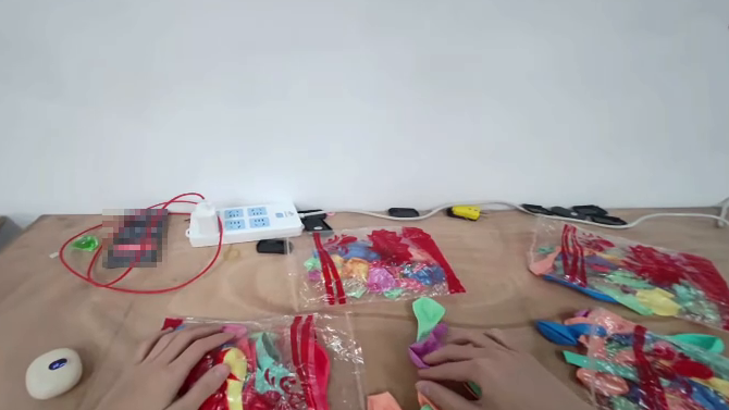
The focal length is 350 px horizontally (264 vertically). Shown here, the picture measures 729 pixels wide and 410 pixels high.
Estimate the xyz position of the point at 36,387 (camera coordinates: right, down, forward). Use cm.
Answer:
(-33.4, 24.9, 32.0)

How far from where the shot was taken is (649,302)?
55.9 cm

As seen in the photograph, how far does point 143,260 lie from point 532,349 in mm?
573

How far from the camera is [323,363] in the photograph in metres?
0.40

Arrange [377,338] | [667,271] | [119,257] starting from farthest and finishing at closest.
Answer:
[667,271] > [119,257] > [377,338]

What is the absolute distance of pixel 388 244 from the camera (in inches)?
21.61

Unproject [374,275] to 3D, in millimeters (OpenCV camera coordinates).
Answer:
(10, 133, 517)

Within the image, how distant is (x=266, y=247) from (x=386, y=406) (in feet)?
1.01

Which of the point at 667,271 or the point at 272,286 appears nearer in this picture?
the point at 272,286

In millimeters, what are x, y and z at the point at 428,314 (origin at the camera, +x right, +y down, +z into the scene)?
(78, 187, 490)

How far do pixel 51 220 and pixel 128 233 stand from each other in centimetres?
17.3

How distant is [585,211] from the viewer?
0.80 m

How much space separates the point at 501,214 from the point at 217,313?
568mm

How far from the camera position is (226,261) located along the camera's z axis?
529mm

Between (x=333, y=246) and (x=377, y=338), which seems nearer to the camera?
(x=377, y=338)

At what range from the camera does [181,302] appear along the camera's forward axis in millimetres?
455

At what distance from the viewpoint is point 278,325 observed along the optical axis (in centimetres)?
43.2

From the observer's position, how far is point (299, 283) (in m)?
0.50

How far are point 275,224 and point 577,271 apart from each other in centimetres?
45.9

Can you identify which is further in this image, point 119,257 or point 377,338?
point 119,257

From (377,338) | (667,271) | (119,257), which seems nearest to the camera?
(377,338)

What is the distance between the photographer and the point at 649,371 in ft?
1.46

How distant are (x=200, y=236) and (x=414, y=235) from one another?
351 mm
